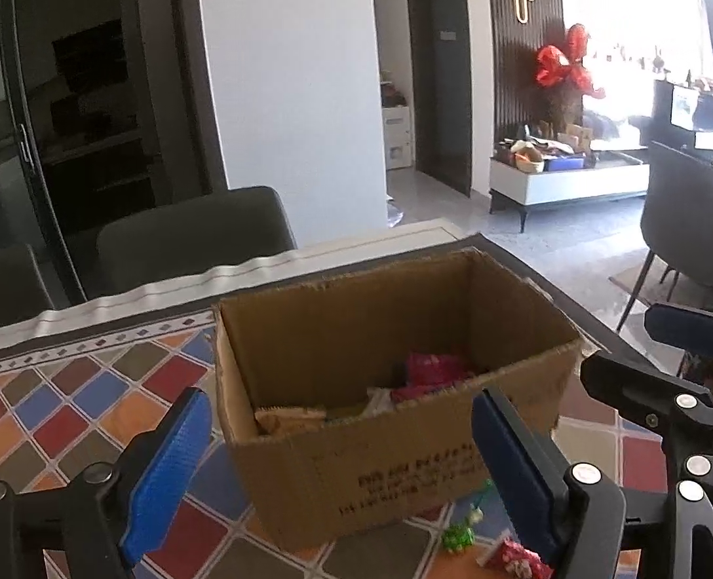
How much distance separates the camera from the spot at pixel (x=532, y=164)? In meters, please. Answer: 2.139 m
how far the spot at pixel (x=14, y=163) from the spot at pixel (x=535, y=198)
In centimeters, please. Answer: 373.1 cm
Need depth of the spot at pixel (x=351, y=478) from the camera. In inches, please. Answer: 8.9 in
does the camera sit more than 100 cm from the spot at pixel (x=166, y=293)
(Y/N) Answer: N
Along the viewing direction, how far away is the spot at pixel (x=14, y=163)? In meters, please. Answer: 2.134 m
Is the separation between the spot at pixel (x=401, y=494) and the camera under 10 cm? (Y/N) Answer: N
